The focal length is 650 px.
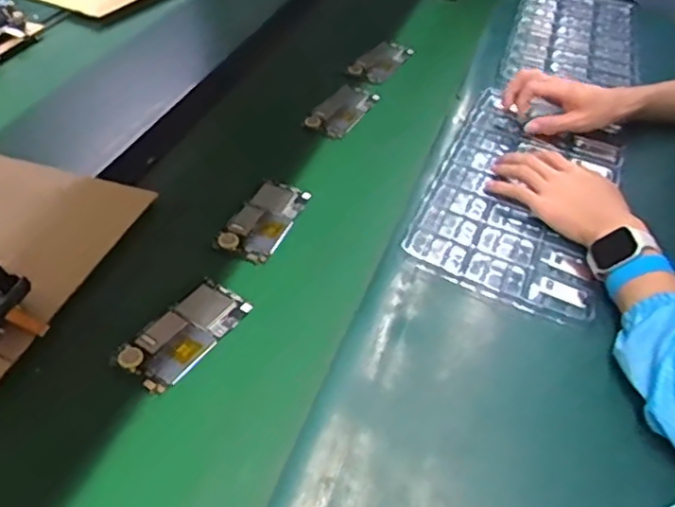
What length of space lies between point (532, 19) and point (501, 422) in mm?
795

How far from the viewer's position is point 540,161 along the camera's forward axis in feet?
2.460

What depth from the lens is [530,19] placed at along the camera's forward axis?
1099 millimetres

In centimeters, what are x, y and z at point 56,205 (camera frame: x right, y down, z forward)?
(-28.3, -4.8, 65.3)

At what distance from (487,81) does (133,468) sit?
0.704 m

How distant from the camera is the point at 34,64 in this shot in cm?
92.3

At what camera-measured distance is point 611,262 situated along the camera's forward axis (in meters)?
0.631

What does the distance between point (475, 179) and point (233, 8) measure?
690mm

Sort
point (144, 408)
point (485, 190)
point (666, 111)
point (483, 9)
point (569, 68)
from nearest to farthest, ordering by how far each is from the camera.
point (144, 408) < point (485, 190) < point (666, 111) < point (569, 68) < point (483, 9)

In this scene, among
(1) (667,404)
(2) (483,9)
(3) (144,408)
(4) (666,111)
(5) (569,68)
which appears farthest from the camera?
(2) (483,9)

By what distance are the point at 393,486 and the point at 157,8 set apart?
0.938m

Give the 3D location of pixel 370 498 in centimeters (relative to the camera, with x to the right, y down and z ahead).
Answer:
(2.4, 18.1, 47.9)

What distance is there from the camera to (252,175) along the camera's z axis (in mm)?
749

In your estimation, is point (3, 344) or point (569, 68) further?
point (569, 68)

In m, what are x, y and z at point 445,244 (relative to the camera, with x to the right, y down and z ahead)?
(0.114, -0.009, 0.680)

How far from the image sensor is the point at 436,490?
0.494m

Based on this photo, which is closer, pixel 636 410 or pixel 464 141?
pixel 636 410

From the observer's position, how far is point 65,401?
1.836 feet

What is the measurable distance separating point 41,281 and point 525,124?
0.612 metres

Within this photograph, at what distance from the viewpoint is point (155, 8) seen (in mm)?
1120

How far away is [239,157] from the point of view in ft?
2.479

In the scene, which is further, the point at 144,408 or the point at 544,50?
the point at 544,50

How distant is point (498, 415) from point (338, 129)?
0.428m
